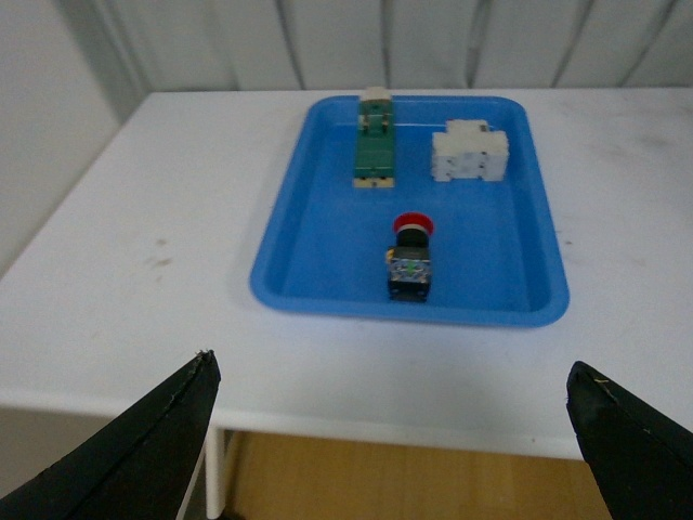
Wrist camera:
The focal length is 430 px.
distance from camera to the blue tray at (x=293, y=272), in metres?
Maybe 0.420 m.
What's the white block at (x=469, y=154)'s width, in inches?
About 3.1 in across.
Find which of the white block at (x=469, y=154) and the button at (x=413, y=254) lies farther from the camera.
That would be the white block.
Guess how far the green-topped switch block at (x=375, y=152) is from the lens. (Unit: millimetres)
The green-topped switch block at (x=375, y=152) sits about 490 mm away.
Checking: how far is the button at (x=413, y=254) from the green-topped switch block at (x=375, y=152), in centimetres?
roughly 16.5 cm
